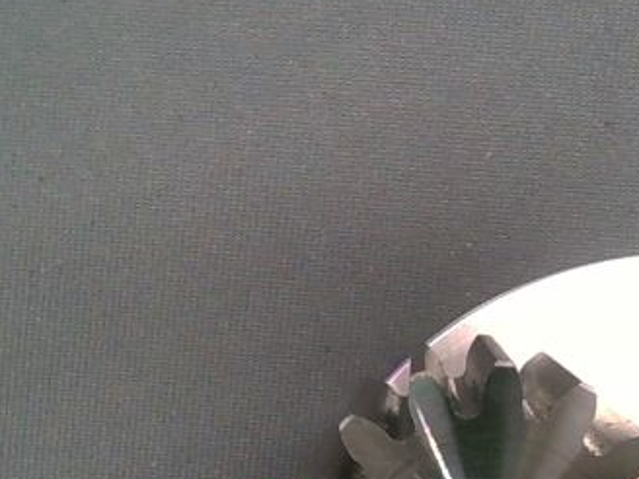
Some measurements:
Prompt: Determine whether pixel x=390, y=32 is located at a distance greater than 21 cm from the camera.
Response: No.

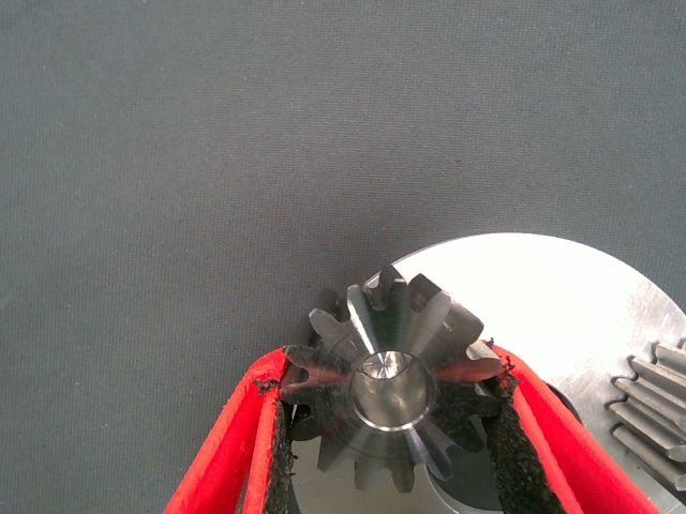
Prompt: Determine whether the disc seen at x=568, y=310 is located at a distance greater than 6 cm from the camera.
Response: Yes.

